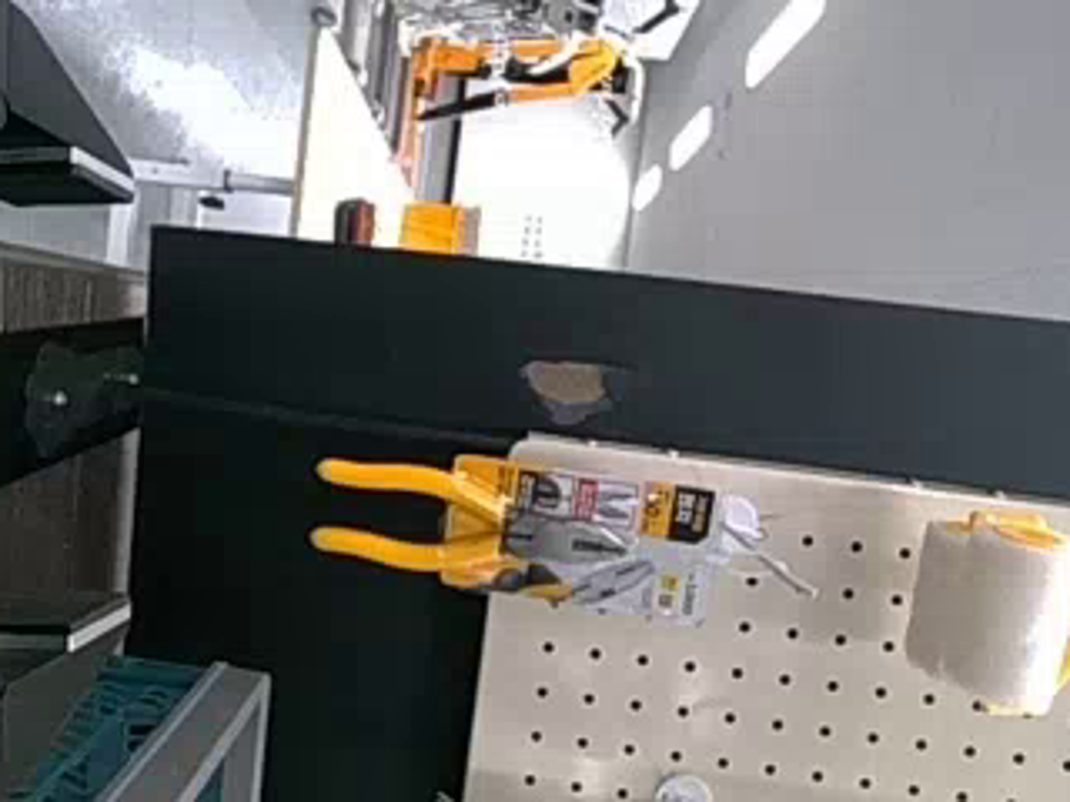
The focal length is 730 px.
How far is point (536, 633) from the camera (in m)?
0.447
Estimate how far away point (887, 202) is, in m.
2.591
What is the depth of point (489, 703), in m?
0.455
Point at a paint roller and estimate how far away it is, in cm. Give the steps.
Position in the image: (991, 616)
Endpoints: (1033, 516), (1033, 713)
Apparent span = 713 − 516 = 197 px
True span ≈ 8.9 cm
Depth = focal length × true span ÷ apparent span = 730 × 8.9 ÷ 197 = 33.0 cm
